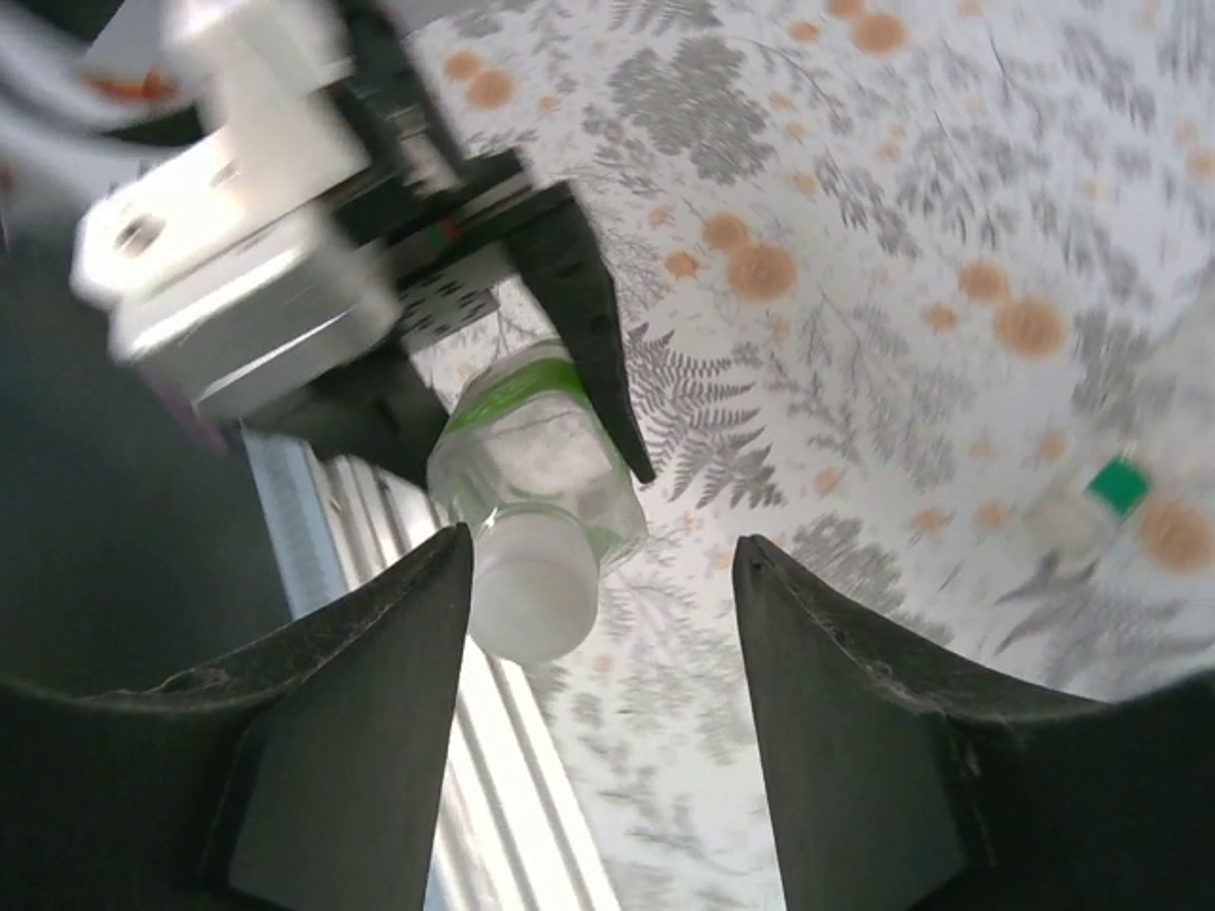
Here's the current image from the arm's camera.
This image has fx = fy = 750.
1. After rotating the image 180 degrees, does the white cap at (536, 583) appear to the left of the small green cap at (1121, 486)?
No
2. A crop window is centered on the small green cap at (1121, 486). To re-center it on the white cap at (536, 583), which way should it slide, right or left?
Left
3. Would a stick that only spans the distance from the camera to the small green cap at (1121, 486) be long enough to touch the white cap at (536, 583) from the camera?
Yes
